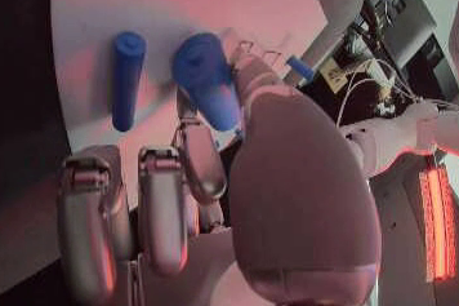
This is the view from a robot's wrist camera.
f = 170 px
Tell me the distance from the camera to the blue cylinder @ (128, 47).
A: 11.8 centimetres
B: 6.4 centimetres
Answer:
B
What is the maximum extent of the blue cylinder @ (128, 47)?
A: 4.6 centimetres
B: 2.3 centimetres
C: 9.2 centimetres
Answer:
A
